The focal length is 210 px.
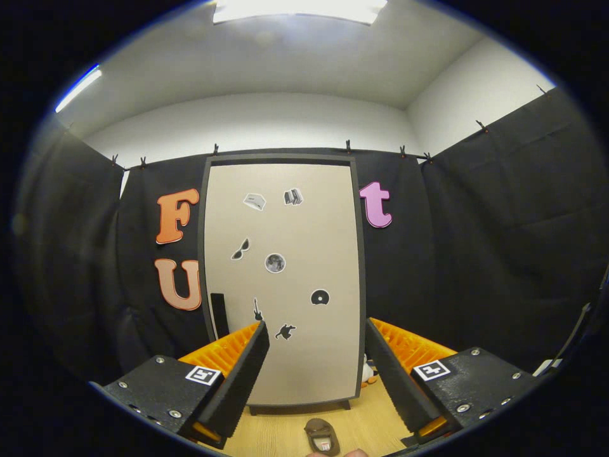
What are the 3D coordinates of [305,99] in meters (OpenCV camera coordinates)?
(-0.007, -1.283, 1.477)

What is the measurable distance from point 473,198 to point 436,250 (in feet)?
1.42

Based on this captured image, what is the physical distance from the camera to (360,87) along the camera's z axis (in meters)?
1.43

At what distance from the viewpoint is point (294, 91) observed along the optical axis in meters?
1.50

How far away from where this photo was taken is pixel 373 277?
42.43 inches

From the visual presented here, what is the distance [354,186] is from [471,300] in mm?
973

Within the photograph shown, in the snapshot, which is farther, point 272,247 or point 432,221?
point 432,221

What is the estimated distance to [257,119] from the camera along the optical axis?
4.479 ft

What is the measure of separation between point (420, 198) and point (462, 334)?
0.98 meters

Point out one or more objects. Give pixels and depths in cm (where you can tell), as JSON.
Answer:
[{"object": "shoe cabinet door", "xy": [281, 279], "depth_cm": 40.4}, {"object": "wooden floor", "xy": [275, 431]}]

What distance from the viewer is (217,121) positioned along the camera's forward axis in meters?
1.31

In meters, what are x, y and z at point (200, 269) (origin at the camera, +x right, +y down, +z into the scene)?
(-0.220, 0.096, 0.389)

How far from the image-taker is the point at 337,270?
41.8 cm

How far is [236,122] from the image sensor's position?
4.373 ft

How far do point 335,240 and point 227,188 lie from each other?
10.57 inches

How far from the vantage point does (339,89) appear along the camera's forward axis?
4.825 feet

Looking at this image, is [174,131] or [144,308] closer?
[144,308]

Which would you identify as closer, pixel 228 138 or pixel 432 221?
pixel 432 221
